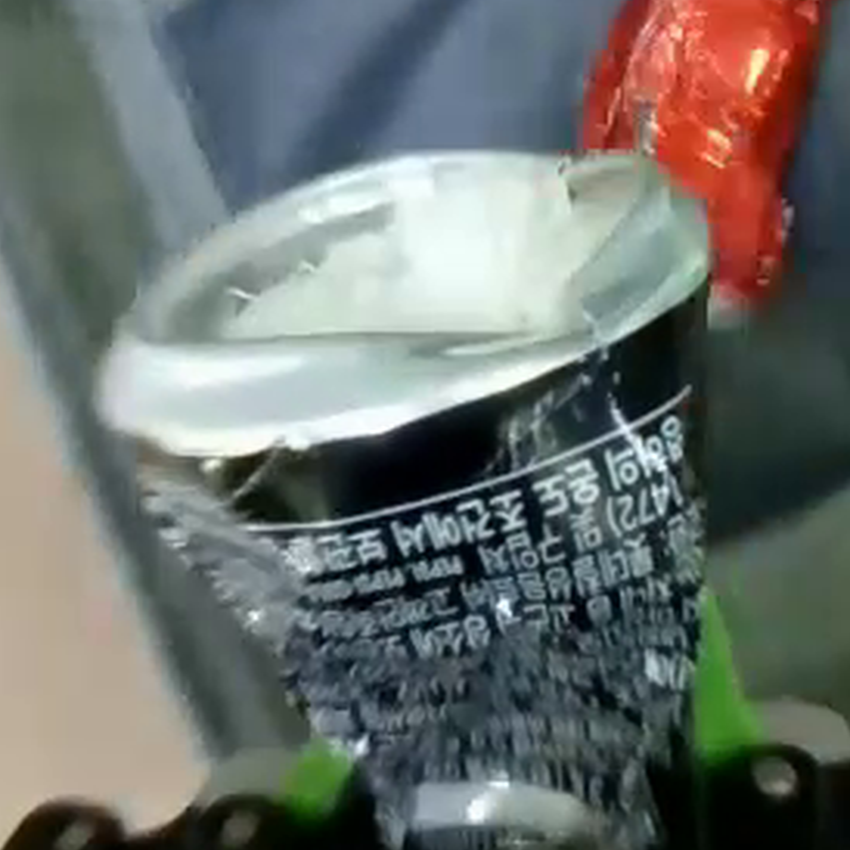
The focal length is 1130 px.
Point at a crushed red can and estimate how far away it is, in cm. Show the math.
Position in the image: (702, 82)
Opposite edges: (623, 5), (816, 53)
Size in the image = sqrt((816 - 623)^2 + (53 - 5)^2) = 199 px
True size ≈ 4.6 cm
Distance from the camera = focal length * true size / size in the image = 1130 * 4.6 / 199 = 26.1 cm
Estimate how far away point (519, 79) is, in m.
0.292
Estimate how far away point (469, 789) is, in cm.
10.6
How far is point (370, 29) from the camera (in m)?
0.300
